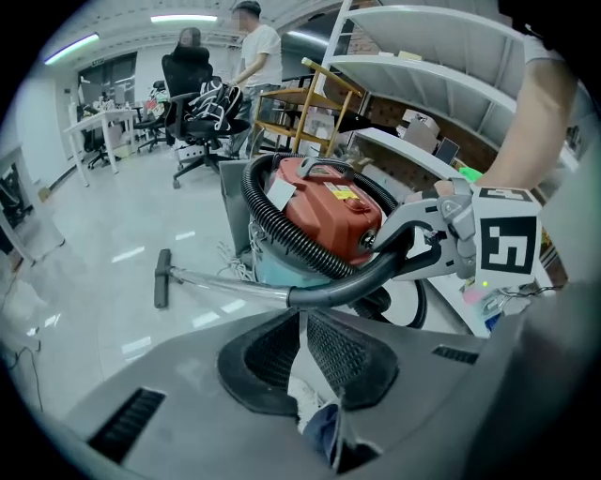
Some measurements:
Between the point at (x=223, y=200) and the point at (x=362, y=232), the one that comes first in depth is the point at (x=362, y=232).
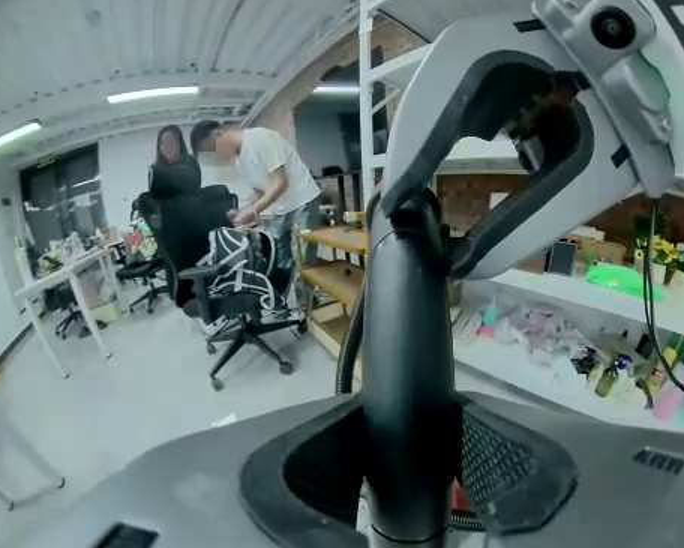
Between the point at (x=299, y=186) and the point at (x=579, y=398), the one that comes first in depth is the point at (x=579, y=398).
